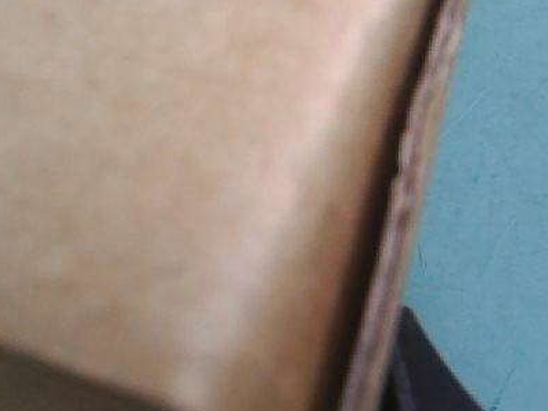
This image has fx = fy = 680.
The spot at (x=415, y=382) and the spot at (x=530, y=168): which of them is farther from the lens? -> spot at (x=530, y=168)
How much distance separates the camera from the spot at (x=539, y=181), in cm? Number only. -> 24.0
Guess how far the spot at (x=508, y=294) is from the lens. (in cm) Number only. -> 22.8
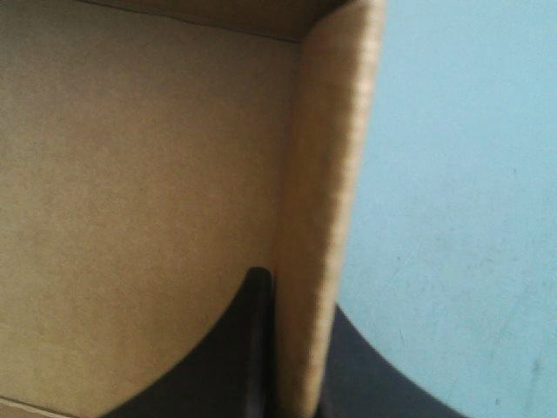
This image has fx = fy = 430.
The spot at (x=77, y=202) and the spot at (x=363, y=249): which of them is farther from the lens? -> spot at (x=363, y=249)
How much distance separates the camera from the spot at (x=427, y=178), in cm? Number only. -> 32.8
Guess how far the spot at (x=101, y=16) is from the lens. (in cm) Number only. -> 15.2
